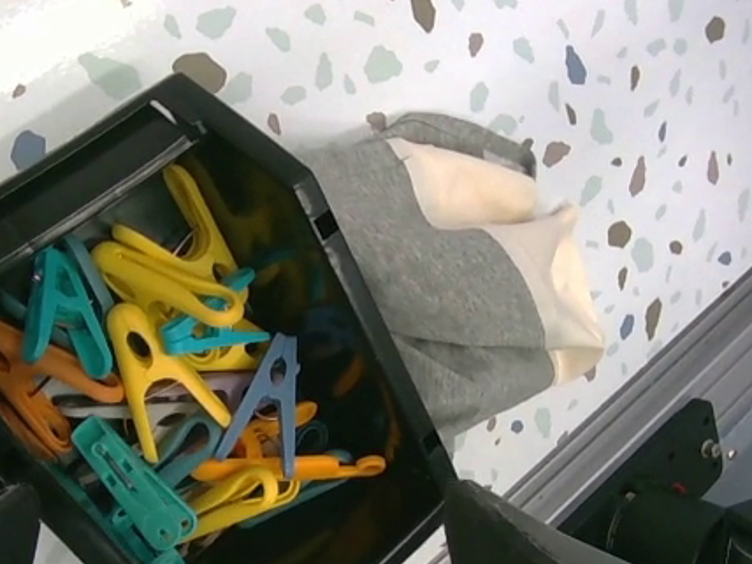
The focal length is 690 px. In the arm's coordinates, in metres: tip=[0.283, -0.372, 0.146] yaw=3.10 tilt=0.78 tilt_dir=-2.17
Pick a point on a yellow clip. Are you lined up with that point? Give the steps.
Yellow clip: at (143, 282)
Going straight down, the gripper lands at: (115, 397)
Error right in the picture ≈ 0.012 m
Error up in the picture ≈ 0.039 m
Picture right, in the arm's axes = (cos(yaw), sin(yaw)) = (cos(3.10), sin(3.10)) = (-0.999, 0.042)
Picture up, in the arm's axes = (-sin(yaw), cos(yaw)) = (-0.042, -0.999)
Move = error right * picture right + error up * picture up = 0.012 * (-0.999, 0.042) + 0.039 * (-0.042, -0.999) = (-0.014, -0.038) m
Goal = tip + move = (0.283, -0.372) + (-0.014, -0.038) = (0.269, -0.410) m
Length of the move = sqrt((-0.014)^2 + (-0.038)^2) = 0.040 m
Lined up (within 0.02 m)? 0.040 >= 0.02, so no
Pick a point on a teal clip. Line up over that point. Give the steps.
Teal clip: at (178, 334)
Going straight down, the gripper lands at: (115, 397)
Error right in the picture ≈ 0.021 m
Error up in the picture ≈ 0.021 m
Picture right, in the arm's axes = (cos(yaw), sin(yaw)) = (cos(3.10), sin(3.10)) = (-0.999, 0.042)
Picture up, in the arm's axes = (-sin(yaw), cos(yaw)) = (-0.042, -0.999)
Move = error right * picture right + error up * picture up = 0.021 * (-0.999, 0.042) + 0.021 * (-0.042, -0.999) = (-0.022, -0.020) m
Goal = tip + move = (0.283, -0.372) + (-0.022, -0.020) = (0.261, -0.392) m
Length of the move = sqrt((-0.022)^2 + (-0.020)^2) = 0.030 m
Already lined up (within 0.02 m)? 0.030 >= 0.02, so no
